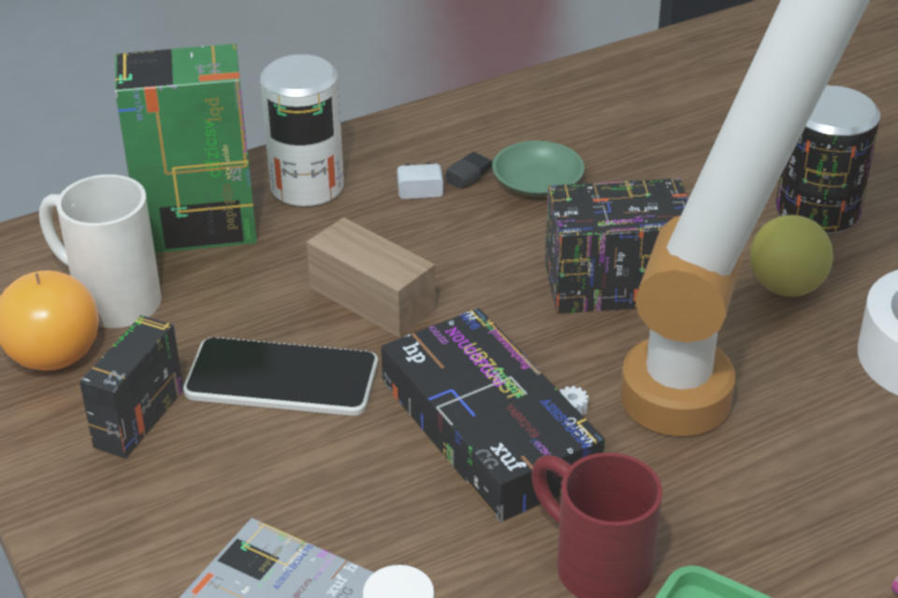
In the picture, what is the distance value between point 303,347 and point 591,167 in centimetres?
35.7

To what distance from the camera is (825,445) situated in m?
1.170

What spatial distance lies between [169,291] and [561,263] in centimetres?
32.8

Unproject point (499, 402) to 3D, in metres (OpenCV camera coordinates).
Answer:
(0.036, 0.075, 1.150)

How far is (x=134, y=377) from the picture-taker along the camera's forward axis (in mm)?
1141

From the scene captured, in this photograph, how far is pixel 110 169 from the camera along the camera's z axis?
109.10 inches

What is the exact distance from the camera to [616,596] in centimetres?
104.8

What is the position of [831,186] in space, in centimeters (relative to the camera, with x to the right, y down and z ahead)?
(32.3, -9.5, 133.3)

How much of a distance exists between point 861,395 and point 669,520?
20.7 centimetres

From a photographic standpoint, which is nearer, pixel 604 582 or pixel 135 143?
pixel 604 582

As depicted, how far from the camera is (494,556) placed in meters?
1.087

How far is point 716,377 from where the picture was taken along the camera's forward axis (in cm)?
117.7

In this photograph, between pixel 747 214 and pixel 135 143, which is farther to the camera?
pixel 135 143

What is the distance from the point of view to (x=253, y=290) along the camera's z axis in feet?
4.314

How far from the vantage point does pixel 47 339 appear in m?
1.194

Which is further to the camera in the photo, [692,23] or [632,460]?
[692,23]

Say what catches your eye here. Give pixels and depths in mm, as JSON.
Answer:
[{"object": "plug", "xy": [420, 181], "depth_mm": 1404}, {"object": "box", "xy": [187, 144], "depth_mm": 1290}]

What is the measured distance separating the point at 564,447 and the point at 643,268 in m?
0.213
